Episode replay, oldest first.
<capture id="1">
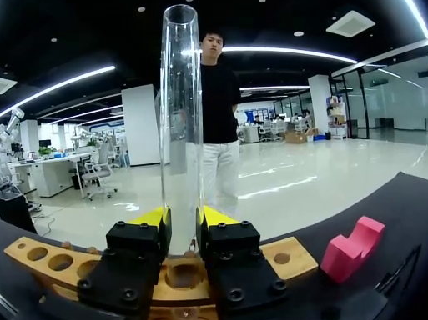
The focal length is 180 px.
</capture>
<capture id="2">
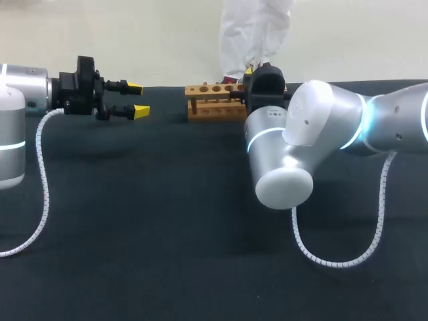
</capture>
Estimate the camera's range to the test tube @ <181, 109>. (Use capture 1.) ~0.3 ft
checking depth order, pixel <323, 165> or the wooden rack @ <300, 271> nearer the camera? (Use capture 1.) the wooden rack @ <300, 271>
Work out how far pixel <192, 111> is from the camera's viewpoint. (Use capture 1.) ~0.3 ft
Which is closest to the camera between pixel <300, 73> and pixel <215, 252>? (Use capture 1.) pixel <215, 252>
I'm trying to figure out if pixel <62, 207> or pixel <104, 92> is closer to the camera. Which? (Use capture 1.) pixel <62, 207>
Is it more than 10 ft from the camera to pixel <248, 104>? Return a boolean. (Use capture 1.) true
